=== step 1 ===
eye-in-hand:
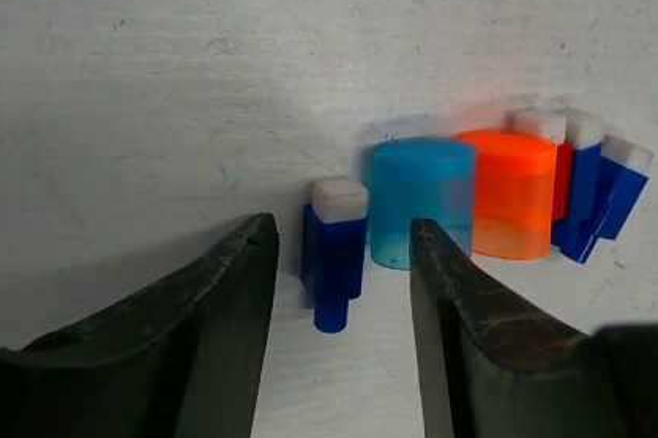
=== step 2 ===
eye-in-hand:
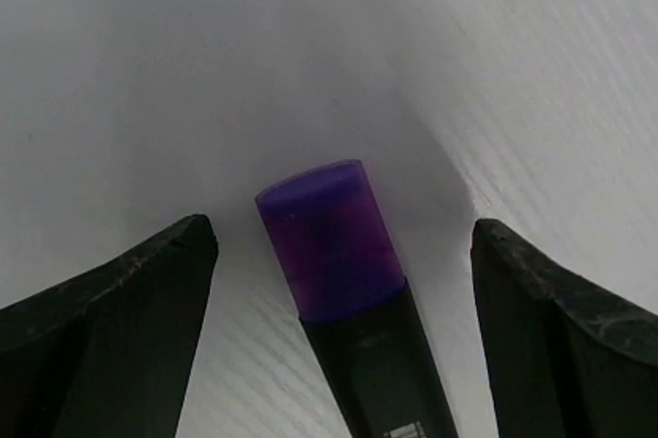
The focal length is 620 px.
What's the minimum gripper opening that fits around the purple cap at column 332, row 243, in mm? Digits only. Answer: 25
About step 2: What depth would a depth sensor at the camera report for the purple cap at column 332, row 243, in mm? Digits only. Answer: 136
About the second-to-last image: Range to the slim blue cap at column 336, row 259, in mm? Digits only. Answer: 150
